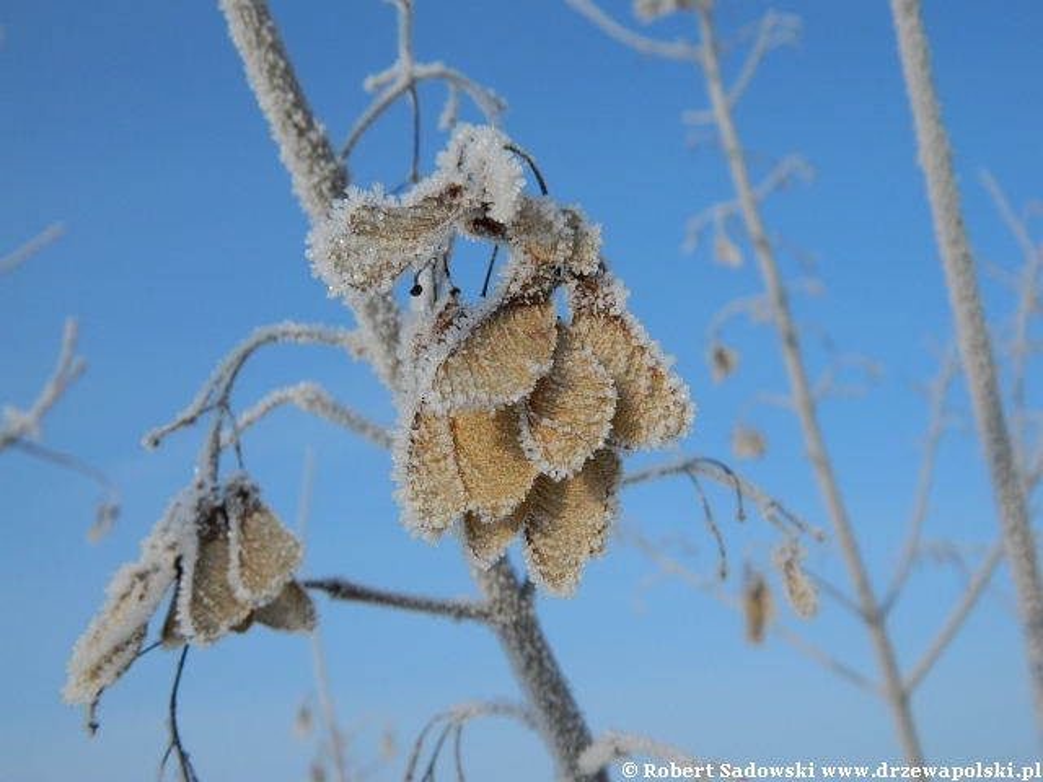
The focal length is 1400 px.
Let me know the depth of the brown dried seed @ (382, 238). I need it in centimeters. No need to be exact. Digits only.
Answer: 25
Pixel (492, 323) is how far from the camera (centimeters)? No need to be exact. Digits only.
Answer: 27
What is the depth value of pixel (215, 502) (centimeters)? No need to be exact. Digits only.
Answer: 37
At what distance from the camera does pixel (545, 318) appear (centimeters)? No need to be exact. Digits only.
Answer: 27
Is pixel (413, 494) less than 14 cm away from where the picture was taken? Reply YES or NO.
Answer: NO.
